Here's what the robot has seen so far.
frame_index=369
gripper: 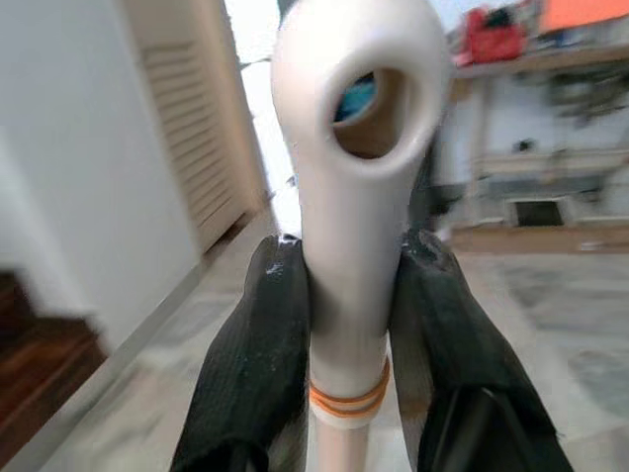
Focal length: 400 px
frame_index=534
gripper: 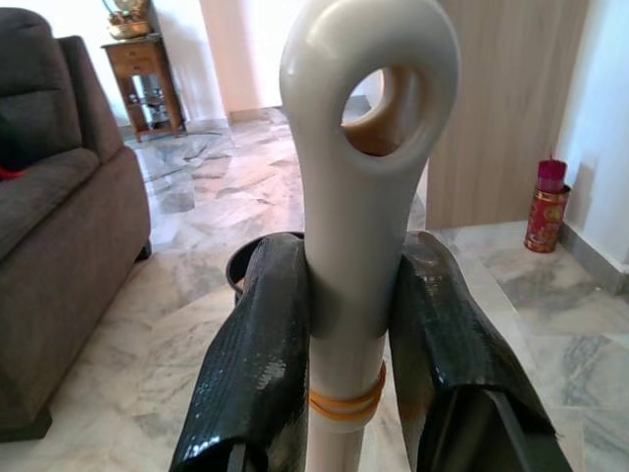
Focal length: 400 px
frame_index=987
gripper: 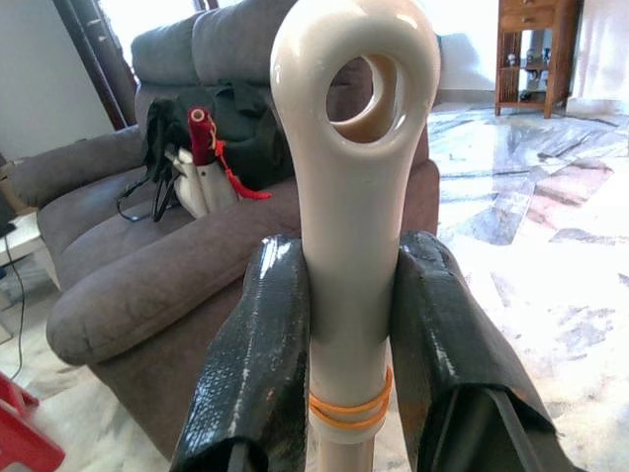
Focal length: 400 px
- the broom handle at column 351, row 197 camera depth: 7cm
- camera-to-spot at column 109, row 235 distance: 103cm
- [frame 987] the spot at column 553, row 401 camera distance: 86cm
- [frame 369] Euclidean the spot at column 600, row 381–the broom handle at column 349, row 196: 111cm
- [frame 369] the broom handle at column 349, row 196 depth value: 7cm
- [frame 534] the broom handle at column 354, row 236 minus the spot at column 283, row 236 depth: -2cm
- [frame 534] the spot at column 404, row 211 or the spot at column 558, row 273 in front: The spot at column 404, row 211
